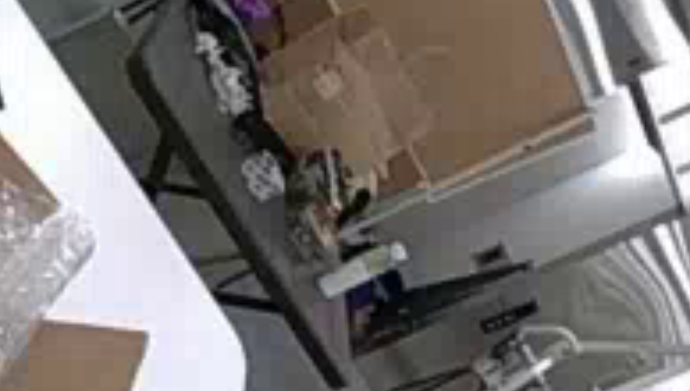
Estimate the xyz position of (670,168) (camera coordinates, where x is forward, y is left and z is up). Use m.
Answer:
(4.421, -1.782, 0.146)

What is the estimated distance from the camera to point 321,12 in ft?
11.20

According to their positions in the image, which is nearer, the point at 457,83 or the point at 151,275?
the point at 151,275

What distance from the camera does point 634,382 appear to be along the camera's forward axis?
5077 millimetres

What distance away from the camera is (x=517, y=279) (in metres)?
4.80

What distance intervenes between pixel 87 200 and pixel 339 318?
1053mm

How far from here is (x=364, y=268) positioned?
1.66m

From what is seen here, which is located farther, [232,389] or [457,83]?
[457,83]

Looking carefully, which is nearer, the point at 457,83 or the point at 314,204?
the point at 314,204

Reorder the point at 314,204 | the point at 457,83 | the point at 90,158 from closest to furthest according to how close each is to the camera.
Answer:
1. the point at 90,158
2. the point at 314,204
3. the point at 457,83

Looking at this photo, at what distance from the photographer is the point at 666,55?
13.472 ft

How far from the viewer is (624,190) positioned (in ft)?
17.87

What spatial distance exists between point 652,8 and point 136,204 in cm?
378.5

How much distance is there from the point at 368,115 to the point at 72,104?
117.4cm

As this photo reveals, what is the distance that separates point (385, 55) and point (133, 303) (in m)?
1.24

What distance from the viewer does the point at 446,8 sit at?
3.48 m

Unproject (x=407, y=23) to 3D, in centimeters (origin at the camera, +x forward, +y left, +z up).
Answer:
(348.9, -26.6, 76.7)

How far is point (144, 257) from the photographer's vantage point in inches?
29.18

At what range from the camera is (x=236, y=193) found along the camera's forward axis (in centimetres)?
138.4

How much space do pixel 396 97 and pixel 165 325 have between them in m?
1.24

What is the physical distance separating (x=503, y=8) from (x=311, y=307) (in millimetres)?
2366

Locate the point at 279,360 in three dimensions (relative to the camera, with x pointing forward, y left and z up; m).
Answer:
(3.485, 0.307, -0.752)

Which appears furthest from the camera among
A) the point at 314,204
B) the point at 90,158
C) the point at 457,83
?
the point at 457,83
